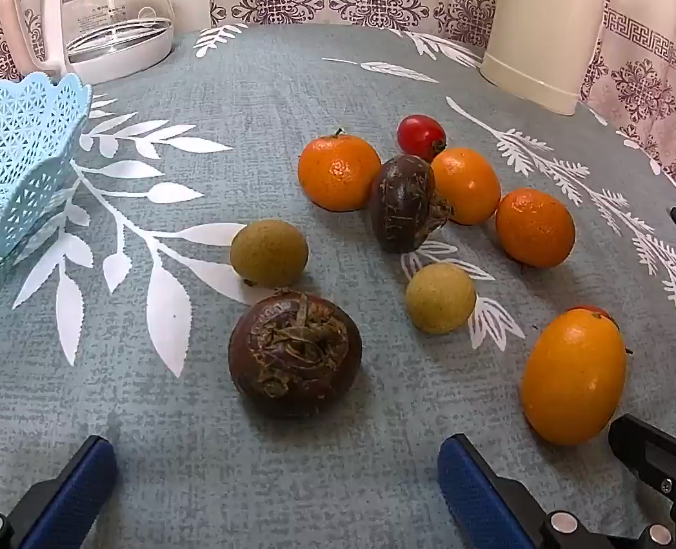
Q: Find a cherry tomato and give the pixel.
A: 420,136
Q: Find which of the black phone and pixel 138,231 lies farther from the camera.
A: not in frame
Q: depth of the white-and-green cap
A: not found
